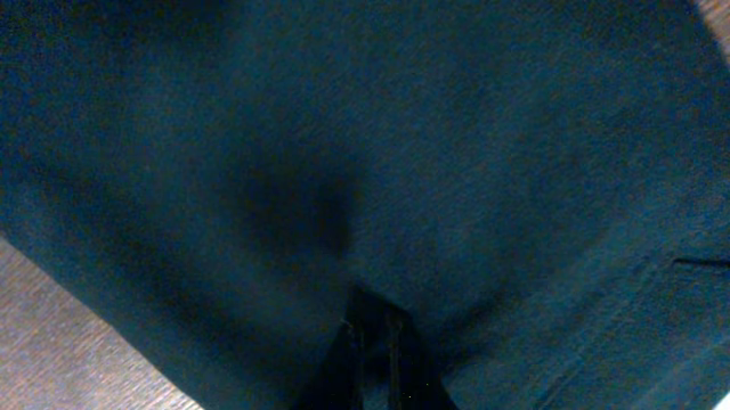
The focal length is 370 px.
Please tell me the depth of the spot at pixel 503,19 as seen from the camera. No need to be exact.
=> 10 centimeters.
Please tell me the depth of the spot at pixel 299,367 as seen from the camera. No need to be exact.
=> 12 centimeters.
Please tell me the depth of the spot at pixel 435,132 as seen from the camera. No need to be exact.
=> 10 centimeters.
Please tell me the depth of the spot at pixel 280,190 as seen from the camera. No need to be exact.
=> 11 centimeters.
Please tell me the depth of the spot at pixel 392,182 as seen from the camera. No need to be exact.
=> 11 centimeters.
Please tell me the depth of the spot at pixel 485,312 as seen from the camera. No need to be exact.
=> 11 centimeters.
